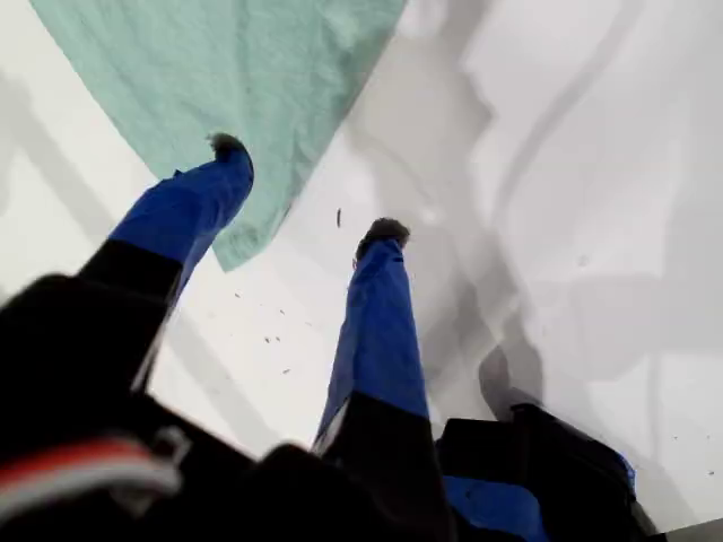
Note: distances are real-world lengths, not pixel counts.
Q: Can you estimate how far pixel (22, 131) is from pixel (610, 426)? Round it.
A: Best guess: 0.41m.
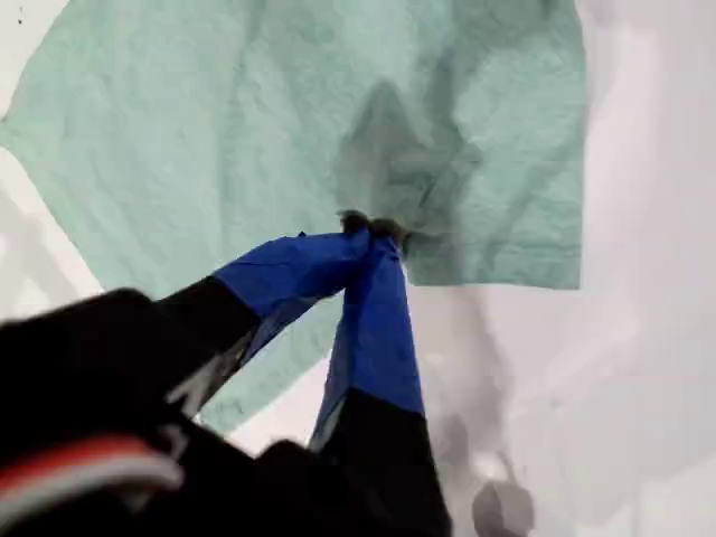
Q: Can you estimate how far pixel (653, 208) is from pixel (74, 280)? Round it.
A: Best guess: 0.37m.
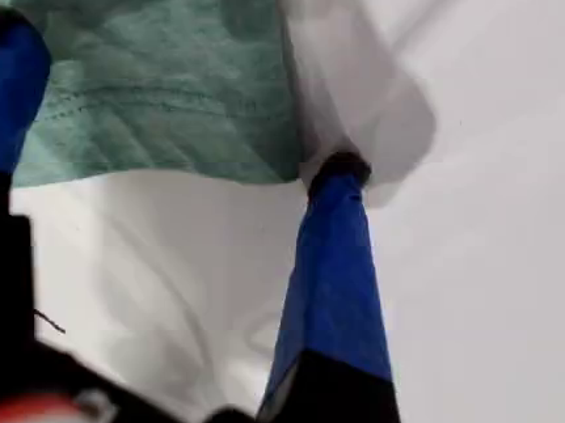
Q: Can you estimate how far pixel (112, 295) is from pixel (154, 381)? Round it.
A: Best guess: 0.06m.
